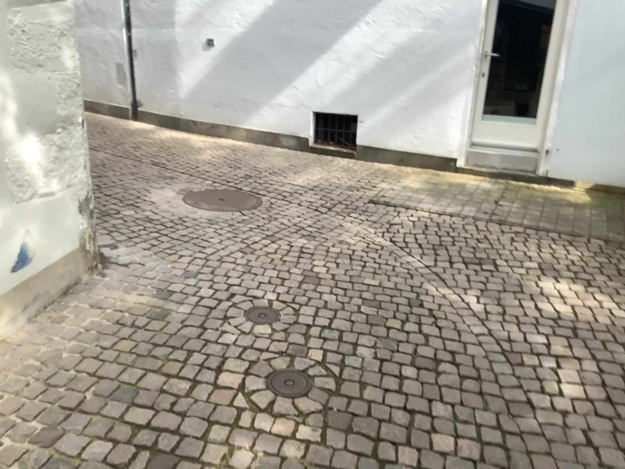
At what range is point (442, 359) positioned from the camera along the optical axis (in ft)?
8.39

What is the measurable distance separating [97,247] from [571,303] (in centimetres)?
307

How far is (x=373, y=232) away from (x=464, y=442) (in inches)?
95.7

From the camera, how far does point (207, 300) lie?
2.94 metres

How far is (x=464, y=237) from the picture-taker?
424 centimetres

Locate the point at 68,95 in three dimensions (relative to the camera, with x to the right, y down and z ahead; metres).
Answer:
(-1.24, -0.72, 2.69)

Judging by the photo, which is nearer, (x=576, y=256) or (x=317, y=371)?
(x=317, y=371)

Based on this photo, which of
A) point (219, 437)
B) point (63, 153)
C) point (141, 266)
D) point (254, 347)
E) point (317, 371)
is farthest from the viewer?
point (141, 266)

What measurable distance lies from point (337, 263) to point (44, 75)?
6.90 feet

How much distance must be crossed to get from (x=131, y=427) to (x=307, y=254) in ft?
6.58

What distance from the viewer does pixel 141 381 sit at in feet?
7.29

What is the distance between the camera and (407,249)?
13.1 ft

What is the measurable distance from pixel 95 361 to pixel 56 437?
48 centimetres

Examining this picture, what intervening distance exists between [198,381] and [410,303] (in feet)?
4.68

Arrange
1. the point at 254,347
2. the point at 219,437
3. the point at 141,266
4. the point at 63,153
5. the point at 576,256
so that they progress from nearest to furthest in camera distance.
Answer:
1. the point at 219,437
2. the point at 254,347
3. the point at 63,153
4. the point at 141,266
5. the point at 576,256

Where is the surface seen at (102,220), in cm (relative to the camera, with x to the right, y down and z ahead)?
(-159, -12, 402)

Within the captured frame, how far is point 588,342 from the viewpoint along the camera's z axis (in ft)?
9.10

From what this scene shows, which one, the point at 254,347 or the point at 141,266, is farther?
the point at 141,266

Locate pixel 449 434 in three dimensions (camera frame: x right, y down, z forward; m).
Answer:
(0.56, 0.79, 2.04)

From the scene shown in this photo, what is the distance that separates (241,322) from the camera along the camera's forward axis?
108 inches

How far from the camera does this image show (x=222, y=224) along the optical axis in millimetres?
4203

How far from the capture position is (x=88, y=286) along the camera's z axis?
299 centimetres

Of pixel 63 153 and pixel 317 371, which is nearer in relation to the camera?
pixel 317 371
